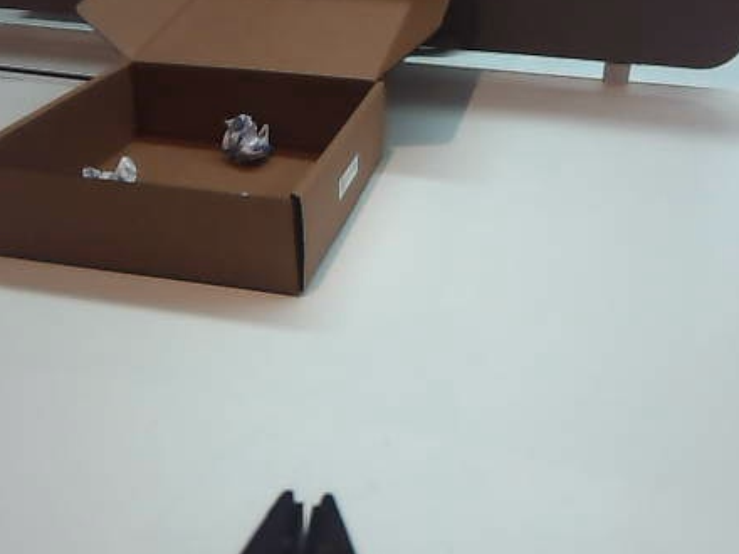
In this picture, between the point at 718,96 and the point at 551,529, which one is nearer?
the point at 551,529

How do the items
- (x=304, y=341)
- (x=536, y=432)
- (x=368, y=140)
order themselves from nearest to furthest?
(x=536, y=432), (x=304, y=341), (x=368, y=140)

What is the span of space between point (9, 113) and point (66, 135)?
0.168 m

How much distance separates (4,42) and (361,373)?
25.92 inches

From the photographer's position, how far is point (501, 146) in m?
0.584

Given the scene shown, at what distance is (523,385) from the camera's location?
1.187 ft

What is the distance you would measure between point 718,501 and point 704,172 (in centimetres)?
30.8

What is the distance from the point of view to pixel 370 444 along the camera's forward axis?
0.333 metres

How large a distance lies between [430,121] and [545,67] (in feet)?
0.582

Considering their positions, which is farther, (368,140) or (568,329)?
(368,140)

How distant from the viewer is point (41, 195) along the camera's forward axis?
423 millimetres

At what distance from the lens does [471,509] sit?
305mm

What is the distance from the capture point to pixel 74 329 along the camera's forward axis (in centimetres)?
40.1

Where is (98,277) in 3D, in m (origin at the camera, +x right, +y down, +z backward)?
(-0.155, 0.000, -0.441)

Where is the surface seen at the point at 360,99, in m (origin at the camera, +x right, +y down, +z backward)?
(-0.007, -0.128, -0.546)

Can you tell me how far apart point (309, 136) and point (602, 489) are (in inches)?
13.82

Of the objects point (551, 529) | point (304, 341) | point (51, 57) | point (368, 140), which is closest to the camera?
point (551, 529)

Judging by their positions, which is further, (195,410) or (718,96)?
(718,96)

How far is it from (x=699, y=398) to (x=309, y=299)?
20.1 cm

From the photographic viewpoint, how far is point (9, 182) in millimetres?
422

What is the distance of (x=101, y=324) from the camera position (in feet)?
1.325

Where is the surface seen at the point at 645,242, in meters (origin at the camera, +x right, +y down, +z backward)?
(0.170, -0.021, -0.467)

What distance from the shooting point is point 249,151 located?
555 mm
